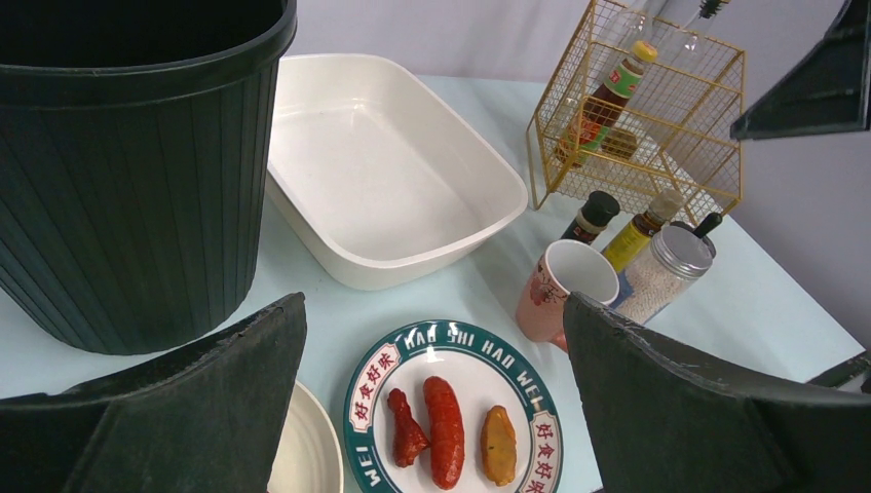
Query: Compared with the green-rimmed plate at 449,349, is the spice jar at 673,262 down or up in the picture?
Result: up
Query: If the robot picked up the spice jar, would it need to carry it left or right to reach the green-rimmed plate at 449,349?
Result: left
